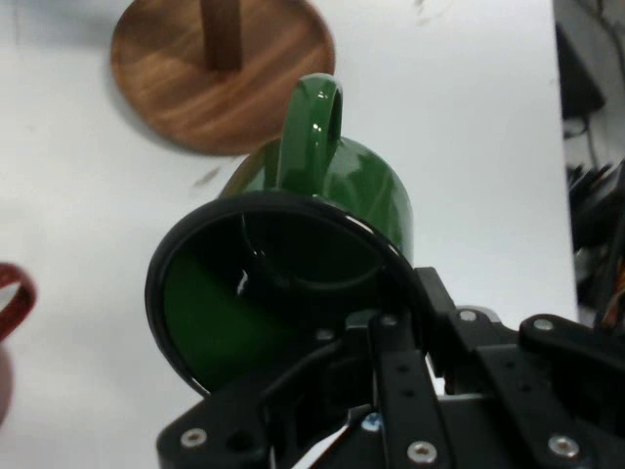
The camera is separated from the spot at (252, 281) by 23cm.
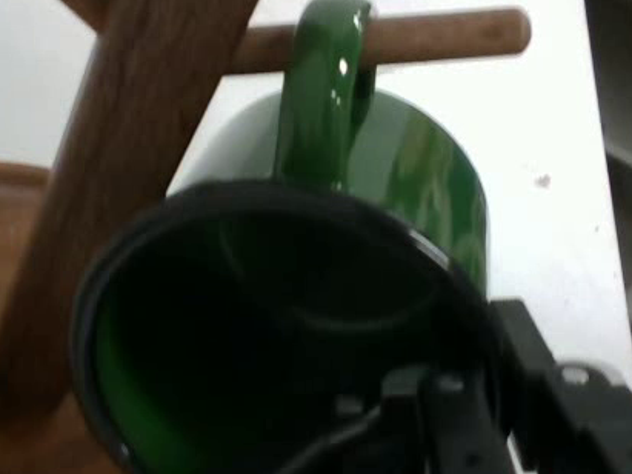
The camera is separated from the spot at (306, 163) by 17cm.
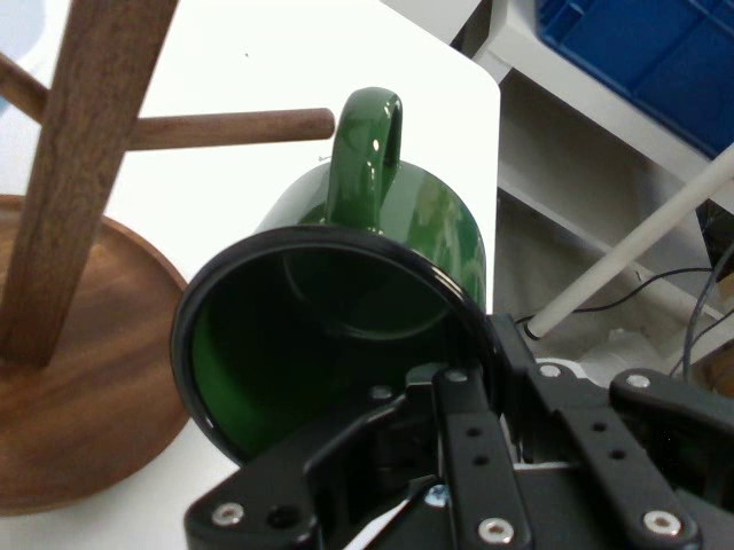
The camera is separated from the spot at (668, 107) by 117cm.
